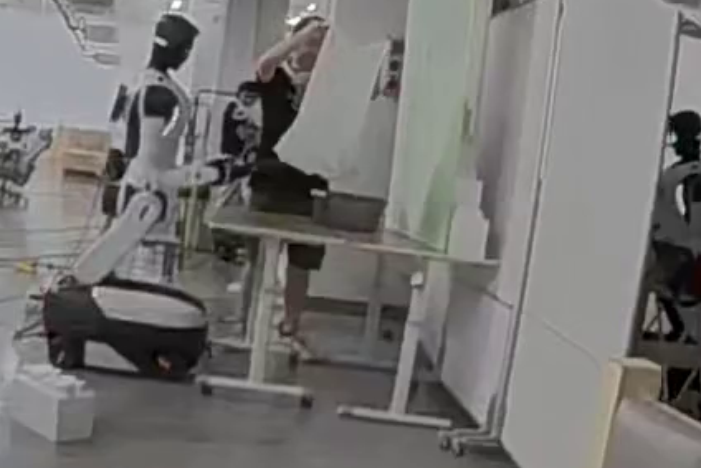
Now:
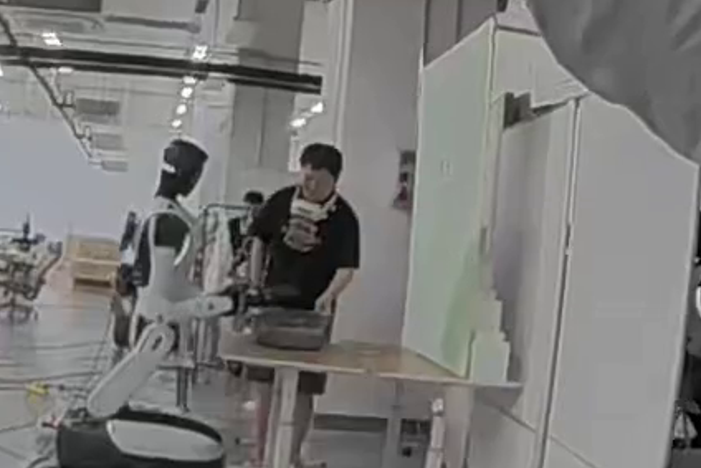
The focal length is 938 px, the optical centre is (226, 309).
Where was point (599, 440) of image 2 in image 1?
[570, 314]
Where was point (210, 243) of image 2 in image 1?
[200, 119]
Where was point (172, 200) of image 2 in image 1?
[163, 73]
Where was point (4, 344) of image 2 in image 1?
out of view
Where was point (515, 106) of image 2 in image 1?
out of view
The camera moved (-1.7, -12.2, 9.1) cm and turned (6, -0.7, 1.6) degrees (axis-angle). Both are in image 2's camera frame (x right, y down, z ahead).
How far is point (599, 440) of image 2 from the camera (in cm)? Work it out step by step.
Same point in image 1: (570, 314)
Lens distortion: too large to triangulate
Depth by eye: about 273.9 cm
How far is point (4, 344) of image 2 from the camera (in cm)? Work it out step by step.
Same point in image 1: out of view, so can't triangulate
Depth by eye: about 651.8 cm
